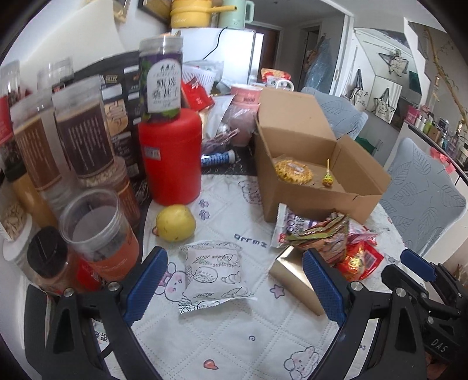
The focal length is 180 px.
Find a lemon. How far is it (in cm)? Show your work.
Position in the image: (176, 223)
Endpoints: (172, 205), (179, 240)
Size in the image = √((179 - 172)² + (240 - 205)²) = 36 px
Actual size ≈ 5.0 cm
Depth = focal length · actual size / size in the image = 180 · 5.0 / 36 = 25.0 cm
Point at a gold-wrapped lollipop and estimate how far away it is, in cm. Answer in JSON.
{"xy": [327, 181], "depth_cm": 38.4}
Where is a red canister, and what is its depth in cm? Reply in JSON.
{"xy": [171, 147], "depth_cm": 22.7}
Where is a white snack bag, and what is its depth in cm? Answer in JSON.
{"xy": [213, 264], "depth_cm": 19.1}
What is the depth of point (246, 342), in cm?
15.8
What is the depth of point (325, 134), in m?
0.432
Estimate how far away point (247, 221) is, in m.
0.296
